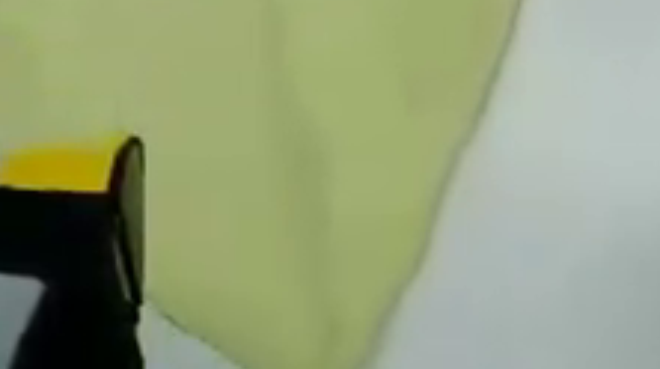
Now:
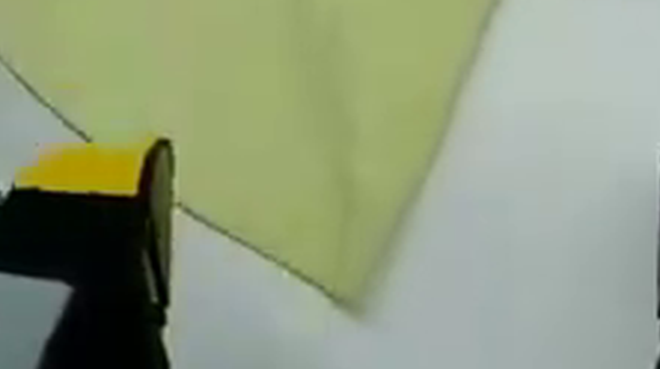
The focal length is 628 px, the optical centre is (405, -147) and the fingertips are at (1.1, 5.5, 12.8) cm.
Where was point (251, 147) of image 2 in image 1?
[230, 242]
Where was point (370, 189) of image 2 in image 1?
[348, 305]
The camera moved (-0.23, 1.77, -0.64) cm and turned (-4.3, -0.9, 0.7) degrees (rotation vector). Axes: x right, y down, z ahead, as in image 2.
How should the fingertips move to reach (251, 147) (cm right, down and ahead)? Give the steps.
Same point in image 1: (230, 242)
Lens distortion: too large to triangulate
Depth ≈ 16.3 cm
Right of the camera ≈ -4.4 cm
Down from the camera ≈ 8.4 cm
Offset = (right, down, depth) - fingertips = (-4.4, 8.4, 16.3) - (1.1, 5.5, 12.8) = (-5.5, 2.9, 3.5) cm
Between the fingers? no
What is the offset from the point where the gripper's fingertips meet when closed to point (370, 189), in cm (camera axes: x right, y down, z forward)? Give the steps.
Same point in image 1: (348, 305)
Lens distortion: too large to triangulate
Depth ≈ 14.0 cm
Right of the camera ≈ -0.9 cm
Down from the camera ≈ 8.3 cm
Offset = (right, down, depth) - fingertips = (-0.9, 8.3, 14.0) - (1.1, 5.5, 12.8) = (-2.0, 2.8, 1.2) cm
Between the fingers? no
